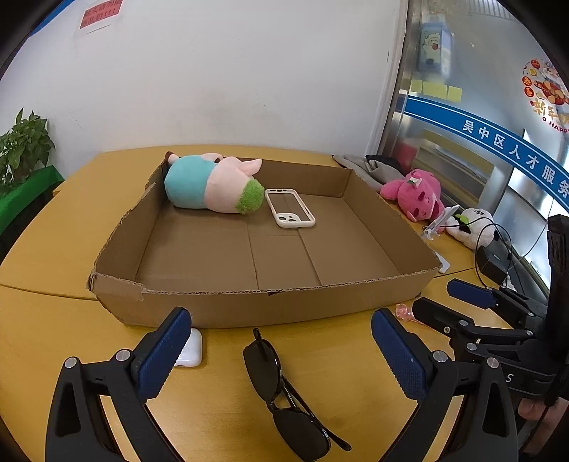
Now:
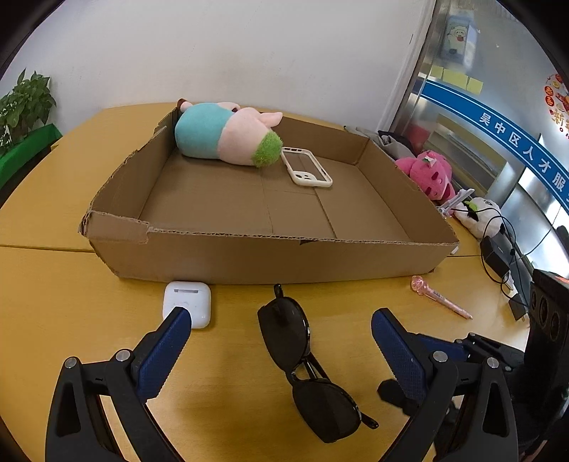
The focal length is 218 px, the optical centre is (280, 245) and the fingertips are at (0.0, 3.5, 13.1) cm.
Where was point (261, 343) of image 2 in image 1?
[247, 378]
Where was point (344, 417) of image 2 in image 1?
[319, 441]
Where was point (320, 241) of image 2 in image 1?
[288, 291]
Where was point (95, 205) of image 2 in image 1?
[98, 265]
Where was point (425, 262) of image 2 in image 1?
[407, 291]
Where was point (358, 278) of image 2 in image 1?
[341, 314]
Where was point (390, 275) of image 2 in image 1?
[373, 307]
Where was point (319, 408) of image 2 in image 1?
[296, 432]
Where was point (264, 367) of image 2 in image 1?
[250, 397]
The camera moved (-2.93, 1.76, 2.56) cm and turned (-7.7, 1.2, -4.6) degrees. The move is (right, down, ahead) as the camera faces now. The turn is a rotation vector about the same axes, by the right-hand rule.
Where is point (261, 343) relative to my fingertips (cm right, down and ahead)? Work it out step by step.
Same point in image 1: (247, 378)
Lens distortion: too large to triangulate
Depth ~ 17.5 cm
Right of the camera ~ -1.6 cm
Down from the camera ~ 8.6 cm
Offset = (right, down, depth) - fingertips = (-1.6, 8.6, 17.5) - (0.0, 3.5, 13.1) = (-1.6, 5.1, 4.4) cm
Would closing now pinch that exact spot? no
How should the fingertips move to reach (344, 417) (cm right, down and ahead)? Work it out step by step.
Same point in image 1: (319, 441)
Lens distortion: too large to triangulate
Depth ~ 11.1 cm
Right of the camera ~ 4.5 cm
Down from the camera ~ 11.9 cm
Offset = (right, down, depth) - fingertips = (4.5, 11.9, 11.1) - (0.0, 3.5, 13.1) = (4.5, 8.4, -2.0) cm
Would closing now pinch that exact spot? no
